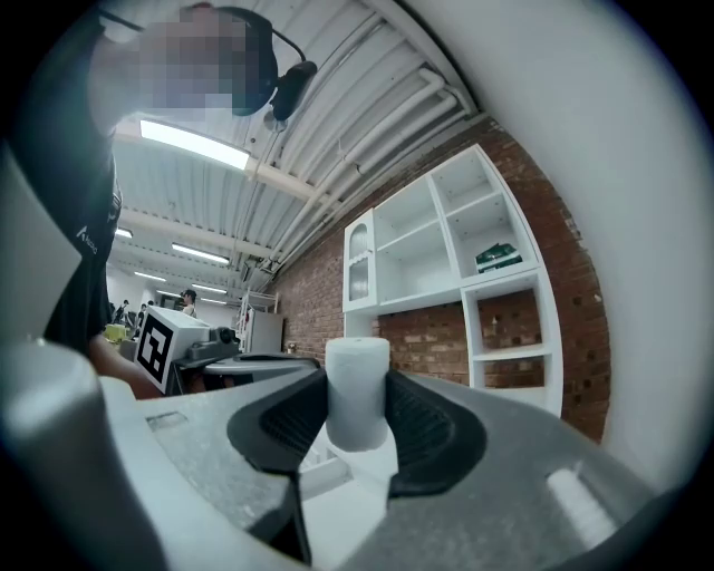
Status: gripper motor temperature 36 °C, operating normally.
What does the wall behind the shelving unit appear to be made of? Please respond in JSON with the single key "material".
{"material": "brick"}
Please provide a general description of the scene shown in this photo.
The photo is a wide fisheye view of a large indoor workspace with long ceiling lights and exposed pipes overhead. A gripper with black fingers is in the foreground, and a person in dark clothing with a blurred face stands at the left. White shelving stands on the right, and other people can be seen in the distance.
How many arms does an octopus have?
An octopus has eight arms.
From this vantage point, how far off is the white cylinder at (358, 390)? Measure in m. Return JSON.
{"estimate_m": 0.093}
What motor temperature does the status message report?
The reported motor temperature is 36 °C.
Pixel (423, 206) is how far from the camera? Measure in m. Return JSON.
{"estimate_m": 1.045}
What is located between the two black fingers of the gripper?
A white cylindrical object.
For this image, is pixel (288, 294) less than 1m away from the camera? Return JSON.
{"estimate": false}
